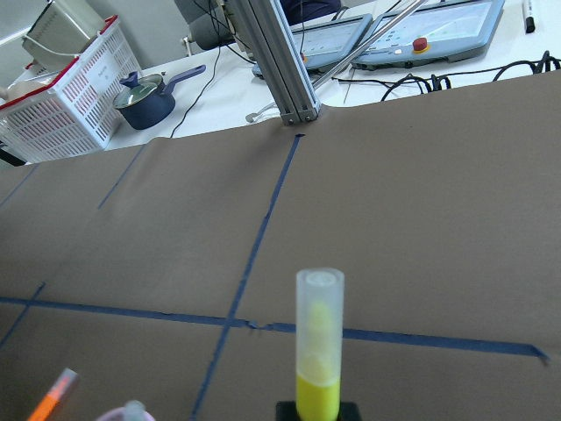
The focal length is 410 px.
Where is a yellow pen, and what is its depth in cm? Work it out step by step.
Position in the image: (320, 287)
Opposite edges: (296, 344), (341, 344)
Size in pixels = 341 - 296 = 45 px
Actual size ≈ 1.5 cm
Depth = focal length · actual size / size in pixels = 410 · 1.5 / 45 = 13.7 cm
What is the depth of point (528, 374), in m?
0.32
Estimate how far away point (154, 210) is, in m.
0.71
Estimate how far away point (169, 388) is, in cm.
44.7
